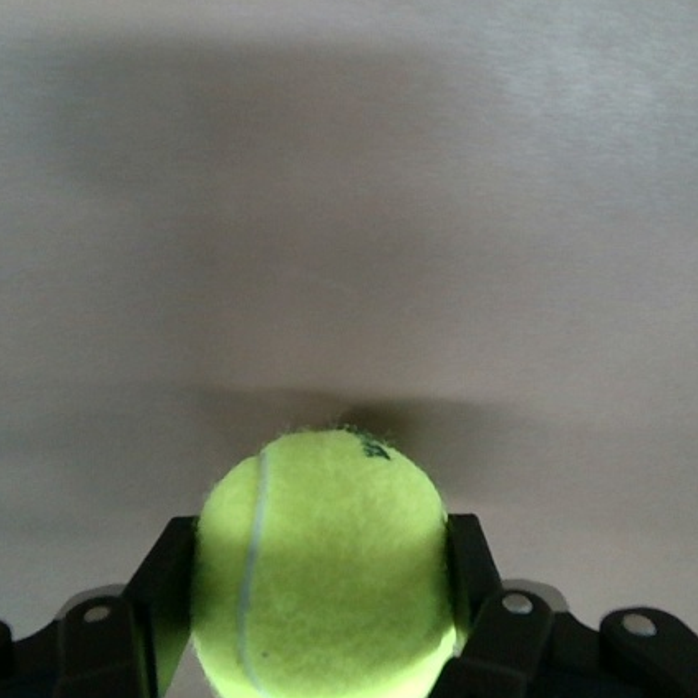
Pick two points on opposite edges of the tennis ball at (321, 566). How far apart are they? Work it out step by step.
Real span ≈ 5.3 cm
Endpoints: (195, 566), (446, 566)
Apparent span = 446 - 195 = 251 px
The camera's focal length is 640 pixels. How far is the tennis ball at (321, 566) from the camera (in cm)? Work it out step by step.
Distance = focal length × real span / apparent span = 640 × 5.3 / 251 = 13.5 cm
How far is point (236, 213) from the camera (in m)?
0.162
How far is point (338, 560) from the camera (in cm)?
12.5
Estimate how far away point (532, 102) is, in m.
0.153
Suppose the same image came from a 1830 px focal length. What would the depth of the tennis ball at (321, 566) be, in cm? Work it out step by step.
Distance = focal length × real span / apparent span = 1830 × 5.3 / 251 = 38.6 cm
